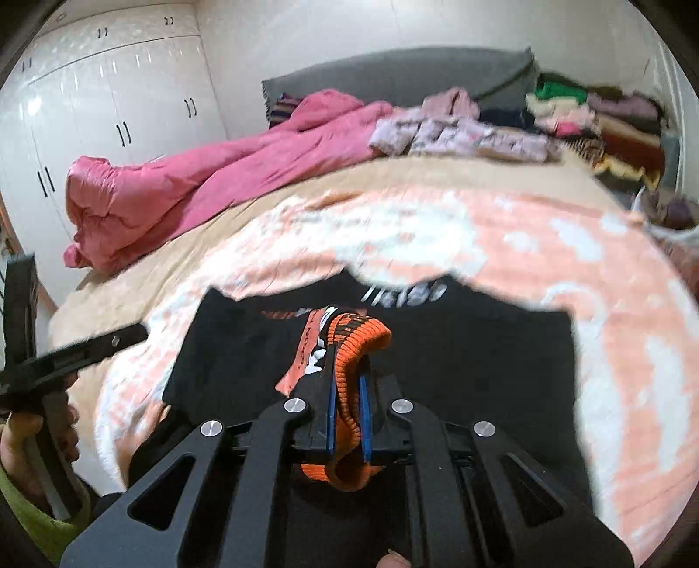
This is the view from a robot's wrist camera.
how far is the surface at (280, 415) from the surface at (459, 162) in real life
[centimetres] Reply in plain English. The direct distance between the surface at (459, 162) and the surface at (280, 415) works out to 86.1 cm.
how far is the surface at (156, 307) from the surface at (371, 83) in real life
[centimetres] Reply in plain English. The direct distance between the surface at (371, 83) and the surface at (156, 307) works out to 197.1 cm.
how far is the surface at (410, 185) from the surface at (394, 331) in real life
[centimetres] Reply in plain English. The direct distance between the surface at (394, 331) and the surface at (410, 185) works out to 46.7 cm.
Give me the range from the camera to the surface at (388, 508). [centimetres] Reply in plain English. The estimated depth of the surface at (388, 508) from the camera is 14.1 cm.
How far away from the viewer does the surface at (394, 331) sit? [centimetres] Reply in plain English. Looking through the camera, the surface at (394, 331) is about 26.4 cm away.
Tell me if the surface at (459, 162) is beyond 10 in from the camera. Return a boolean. True
